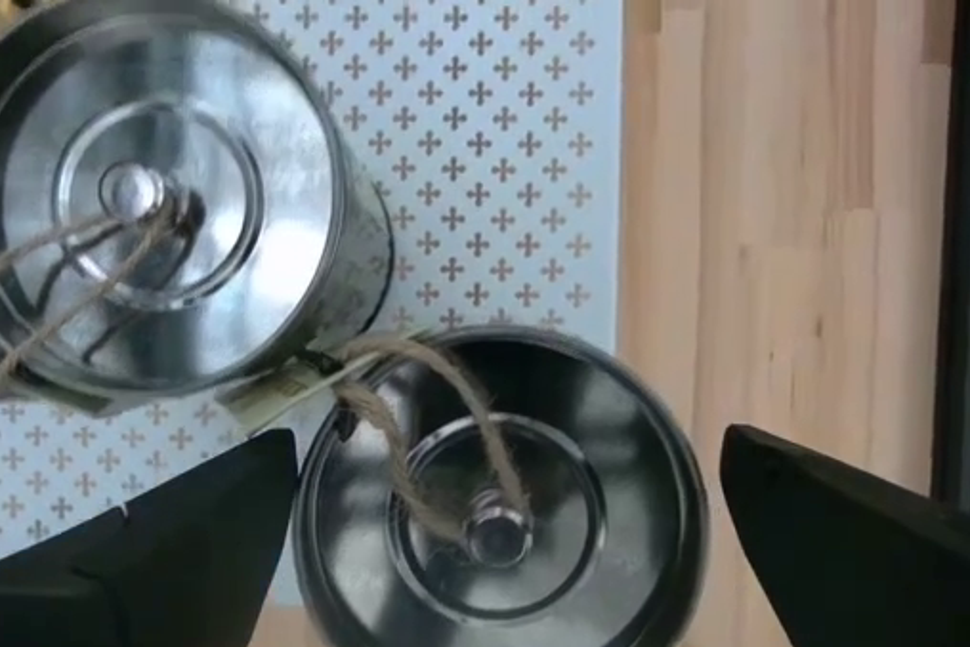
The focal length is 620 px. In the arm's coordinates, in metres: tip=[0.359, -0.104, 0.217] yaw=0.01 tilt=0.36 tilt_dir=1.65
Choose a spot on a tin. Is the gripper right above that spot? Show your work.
Tin: pixel (491, 504)
Where the gripper would land: (514, 453)
Error right in the picture: about -0.004 m
Error up in the picture: about -0.008 m
Picture right, in the arm's axes = (cos(yaw), sin(yaw)) = (cos(0.01), sin(0.01)) = (1.000, 0.010)
Picture up, in the arm's axes = (-sin(yaw), cos(yaw)) = (-0.010, 1.000)
Move = error right * picture right + error up * picture up = -0.004 * (1.000, 0.010) + (-0.008) * (-0.010, 1.000) = (-0.004, -0.008) m
New position = tip + move = (0.359, -0.104) + (-0.004, -0.008) = (0.355, -0.112) m
Length of the move = sqrt((-0.004)^2 + (-0.008)^2) = 0.009 m
Lined up (within 0.02 m)? 0.009 < 0.02, so yes
